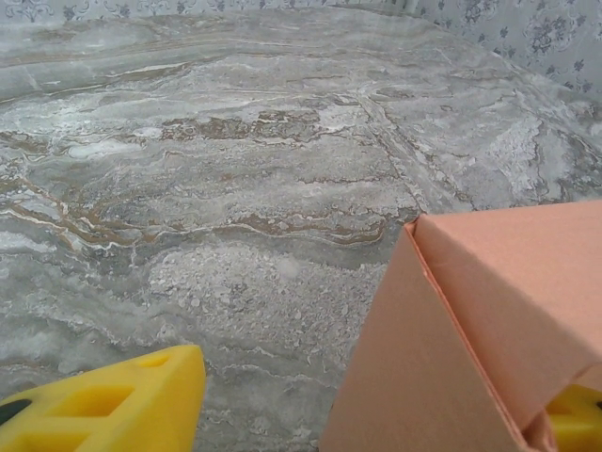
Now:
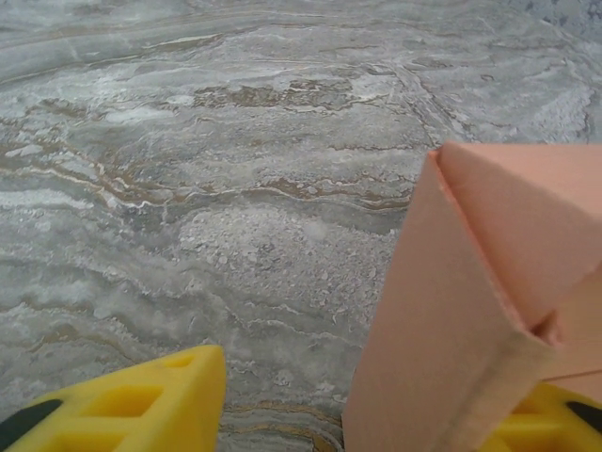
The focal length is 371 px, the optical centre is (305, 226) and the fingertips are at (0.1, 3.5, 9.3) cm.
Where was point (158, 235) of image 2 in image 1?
[127, 279]
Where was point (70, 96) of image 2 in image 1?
[29, 129]
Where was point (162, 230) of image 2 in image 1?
[131, 273]
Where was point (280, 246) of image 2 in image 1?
[253, 285]
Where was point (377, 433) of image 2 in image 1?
out of view
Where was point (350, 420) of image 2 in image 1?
out of view
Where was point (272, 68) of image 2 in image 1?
[240, 98]
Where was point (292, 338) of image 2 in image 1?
[267, 383]
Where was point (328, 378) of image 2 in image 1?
[305, 422]
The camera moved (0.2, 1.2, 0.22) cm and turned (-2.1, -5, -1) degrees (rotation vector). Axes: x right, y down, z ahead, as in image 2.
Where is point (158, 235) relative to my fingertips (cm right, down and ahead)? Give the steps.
Match in image 1: (127, 279)
Lens distortion: small
With the camera's turn undone = (127, 279) rotated by (2.1, 5, 1) degrees = (165, 261)
Parallax in y = 261 - 235 = 26 px
Pixels from centre = 261 - 226 = 35 px
Depth = (focal length * move down - pixels from centre * move ahead) / parallax = (371 * 1.2 - 35 * 0.22) / 26 = (445.2 - 7.7) / 26 = 437.5 / 26 = 16.8 cm
Right of the camera = (x - centre x) * depth / focal length = (158 - 305) * 16.8 / 371 = -6.7 cm
Down from the camera = (y - centre y) * depth / focal length = (235 - 226) * 16.8 / 371 = 0.4 cm
From the fingertips = (right, down, depth) - fingertips = (-6.7, 0.4, 16.8) - (0.1, 3.5, 9.3) = (-6.8, -3.1, 7.5) cm
Between the fingers? no
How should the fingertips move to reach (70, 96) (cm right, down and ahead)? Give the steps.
Match in image 1: (29, 129)
Lens distortion: small
With the camera's turn undone = (29, 129) rotated by (2.1, 5, 1) degrees = (76, 116)
Parallax in y = 116 - 96 = 20 px
Pixels from centre = 116 - 226 = -110 px
Depth = (focal length * move down - pixels from centre * move ahead) / parallax = (371 * 1.2 - (-110) * 0.22) / 20 = (445.2 - (-24.2)) / 20 = 469.4 / 20 = 23.5 cm
Right of the camera ~ -15.2 cm
Down from the camera ~ -8.3 cm
From the fingertips = (right, down, depth) - fingertips = (-15.2, -8.3, 23.5) - (0.1, 3.5, 9.3) = (-15.3, -11.8, 14.2) cm
Between the fingers? no
